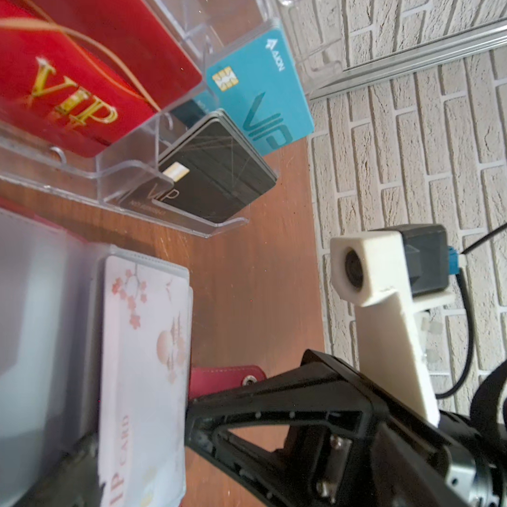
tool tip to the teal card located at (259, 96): 133mm
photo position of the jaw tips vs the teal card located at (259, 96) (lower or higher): lower
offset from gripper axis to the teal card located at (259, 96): right by 12mm and up by 87mm
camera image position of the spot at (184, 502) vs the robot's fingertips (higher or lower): lower
